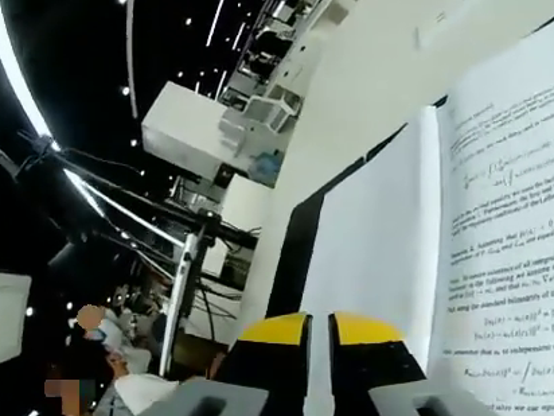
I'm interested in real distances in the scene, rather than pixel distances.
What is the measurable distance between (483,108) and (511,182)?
0.055 m

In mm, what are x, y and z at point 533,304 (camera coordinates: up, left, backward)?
(-38, -91, -67)

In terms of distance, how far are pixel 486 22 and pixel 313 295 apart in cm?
29.3

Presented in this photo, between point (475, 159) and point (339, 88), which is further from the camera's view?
point (339, 88)

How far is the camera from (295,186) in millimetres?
483

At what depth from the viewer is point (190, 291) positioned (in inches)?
20.89

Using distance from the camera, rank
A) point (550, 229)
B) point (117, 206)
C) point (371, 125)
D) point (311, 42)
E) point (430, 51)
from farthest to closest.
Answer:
point (311, 42), point (117, 206), point (371, 125), point (430, 51), point (550, 229)

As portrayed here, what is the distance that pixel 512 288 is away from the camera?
0.079m

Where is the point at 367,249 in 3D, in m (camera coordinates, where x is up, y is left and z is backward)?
(-0.031, -0.066, -0.201)

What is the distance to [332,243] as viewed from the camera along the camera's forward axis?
267 millimetres

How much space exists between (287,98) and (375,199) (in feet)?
10.007

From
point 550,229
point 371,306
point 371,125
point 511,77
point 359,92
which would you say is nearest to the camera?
point 550,229

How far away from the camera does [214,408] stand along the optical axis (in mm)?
56

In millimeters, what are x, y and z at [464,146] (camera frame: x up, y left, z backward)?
(34, -104, -130)

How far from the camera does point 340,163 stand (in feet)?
1.084

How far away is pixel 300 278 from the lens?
31.2 centimetres

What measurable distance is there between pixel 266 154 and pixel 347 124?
11.941 ft

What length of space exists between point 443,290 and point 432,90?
17.1cm

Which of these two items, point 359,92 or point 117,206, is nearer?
point 359,92

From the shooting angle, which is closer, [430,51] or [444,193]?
[444,193]

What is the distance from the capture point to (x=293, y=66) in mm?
2430

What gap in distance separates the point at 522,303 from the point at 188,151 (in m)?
4.621

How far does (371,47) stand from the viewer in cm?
39.2
